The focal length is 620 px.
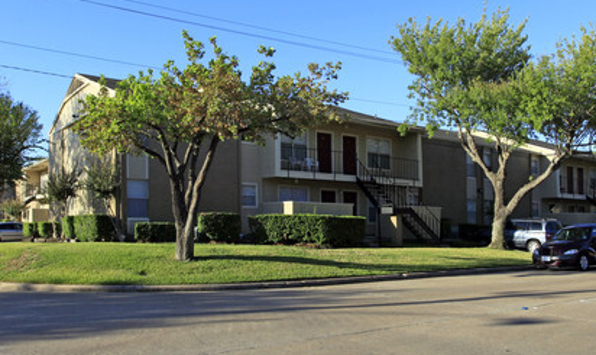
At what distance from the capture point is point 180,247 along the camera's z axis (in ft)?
59.3

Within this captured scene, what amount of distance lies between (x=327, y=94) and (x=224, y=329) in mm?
9412

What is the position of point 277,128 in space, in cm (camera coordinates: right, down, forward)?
(-61, -144, 1824)

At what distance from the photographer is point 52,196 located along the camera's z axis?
27.8m

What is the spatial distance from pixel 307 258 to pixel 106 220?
9705 mm

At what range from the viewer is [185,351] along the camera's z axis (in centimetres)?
768

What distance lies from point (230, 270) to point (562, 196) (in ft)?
111

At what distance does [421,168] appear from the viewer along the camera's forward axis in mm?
34485

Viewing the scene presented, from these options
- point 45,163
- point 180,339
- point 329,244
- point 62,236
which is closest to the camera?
point 180,339

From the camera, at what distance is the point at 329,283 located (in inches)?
659

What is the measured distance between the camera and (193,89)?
54.4 feet

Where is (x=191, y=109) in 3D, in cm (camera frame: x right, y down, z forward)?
(-270, -173, 1595)

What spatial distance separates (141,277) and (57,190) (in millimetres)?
13592

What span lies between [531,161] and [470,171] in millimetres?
6873

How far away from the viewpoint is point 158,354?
7.51m

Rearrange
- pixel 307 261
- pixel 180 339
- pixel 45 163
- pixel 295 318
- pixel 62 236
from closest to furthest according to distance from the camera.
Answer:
pixel 180 339 → pixel 295 318 → pixel 307 261 → pixel 62 236 → pixel 45 163

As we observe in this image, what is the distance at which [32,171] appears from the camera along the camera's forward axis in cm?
4568

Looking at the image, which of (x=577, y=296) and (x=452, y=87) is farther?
(x=452, y=87)

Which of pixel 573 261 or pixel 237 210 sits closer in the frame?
pixel 573 261

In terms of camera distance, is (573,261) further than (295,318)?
Yes

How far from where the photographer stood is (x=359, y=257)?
21.3 metres

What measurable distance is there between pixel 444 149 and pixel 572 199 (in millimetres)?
14362

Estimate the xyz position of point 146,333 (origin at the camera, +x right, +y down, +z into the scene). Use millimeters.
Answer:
(-2103, 2179, 8830)
